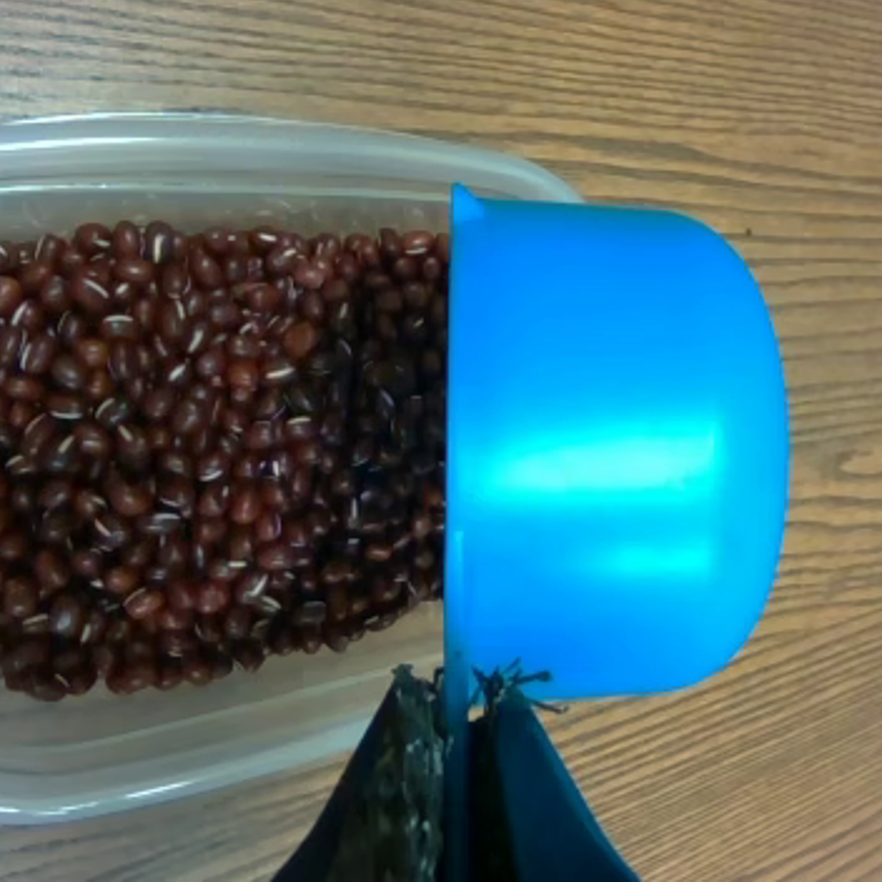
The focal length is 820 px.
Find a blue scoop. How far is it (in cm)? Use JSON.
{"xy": [620, 419], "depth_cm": 9.8}
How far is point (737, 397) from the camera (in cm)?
10.2
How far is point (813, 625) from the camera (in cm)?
33.2
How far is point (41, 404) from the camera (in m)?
0.150
